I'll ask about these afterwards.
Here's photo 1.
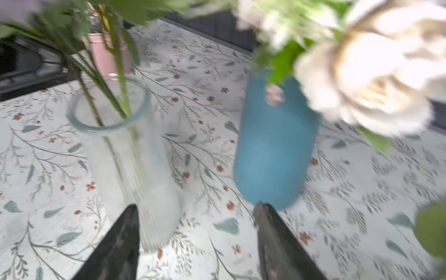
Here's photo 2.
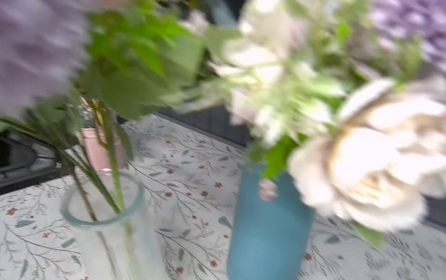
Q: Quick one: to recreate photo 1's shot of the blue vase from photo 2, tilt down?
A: Yes.
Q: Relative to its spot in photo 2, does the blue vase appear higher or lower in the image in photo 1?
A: Higher.
